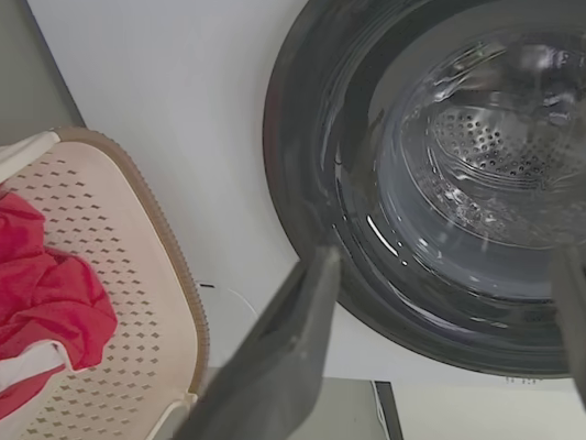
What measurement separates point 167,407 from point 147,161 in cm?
24.5

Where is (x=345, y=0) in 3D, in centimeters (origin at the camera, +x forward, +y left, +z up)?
(39.6, -3.7, 16.4)

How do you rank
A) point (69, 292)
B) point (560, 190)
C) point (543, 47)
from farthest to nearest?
1. point (69, 292)
2. point (560, 190)
3. point (543, 47)

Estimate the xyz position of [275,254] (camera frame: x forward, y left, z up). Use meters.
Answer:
(0.620, 0.017, -0.038)

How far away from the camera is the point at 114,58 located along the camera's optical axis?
1.803 ft

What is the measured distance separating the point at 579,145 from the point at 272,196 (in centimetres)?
29.7

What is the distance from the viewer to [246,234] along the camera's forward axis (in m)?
0.620

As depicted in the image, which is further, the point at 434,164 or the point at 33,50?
the point at 33,50

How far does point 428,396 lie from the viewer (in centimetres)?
146.9

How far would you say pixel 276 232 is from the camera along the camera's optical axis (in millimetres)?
600

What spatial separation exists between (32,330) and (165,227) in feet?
0.419

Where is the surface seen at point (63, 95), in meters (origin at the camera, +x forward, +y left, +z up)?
(0.618, 0.227, 0.129)

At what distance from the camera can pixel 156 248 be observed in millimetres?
558

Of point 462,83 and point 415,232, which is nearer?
point 462,83

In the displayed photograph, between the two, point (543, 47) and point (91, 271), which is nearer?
point (543, 47)

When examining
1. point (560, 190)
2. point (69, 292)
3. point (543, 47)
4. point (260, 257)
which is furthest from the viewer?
point (260, 257)

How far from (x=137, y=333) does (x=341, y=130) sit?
0.991ft

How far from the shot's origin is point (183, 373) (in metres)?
0.596

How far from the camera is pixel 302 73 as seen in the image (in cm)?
45.0

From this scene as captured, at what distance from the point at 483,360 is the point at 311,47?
37.9 cm

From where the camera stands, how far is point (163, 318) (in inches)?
23.73

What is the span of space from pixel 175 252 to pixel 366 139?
0.693 ft

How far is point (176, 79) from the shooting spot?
535 millimetres
